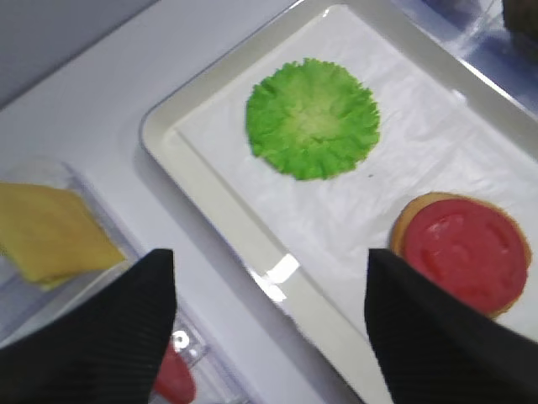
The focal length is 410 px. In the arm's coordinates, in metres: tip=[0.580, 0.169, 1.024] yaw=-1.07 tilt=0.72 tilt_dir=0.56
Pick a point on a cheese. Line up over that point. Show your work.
Cheese: pixel (50, 232)
Where the gripper would land: (285, 309)
Gap right in the image ≈ -0.154 m
Gap up in the image ≈ 0.049 m
Image right, in the arm's axes = (cos(yaw), sin(yaw)) = (cos(-1.07), sin(-1.07)) = (0.480, -0.877)
Image up, in the arm's axes = (-sin(yaw), cos(yaw)) = (0.877, 0.480)
Move = gap right × image right + gap up × image up = -0.154 × (0.480, -0.877) + 0.049 × (0.877, 0.480) = (-0.031, 0.159) m
Goal = tip + move = (0.580, 0.169) + (-0.031, 0.159) = (0.549, 0.328) m
Distance to move = √((-0.031)² + 0.159²) = 0.162 m
Already lined up (within 0.02 m)? 0.162 ≥ 0.02, so no
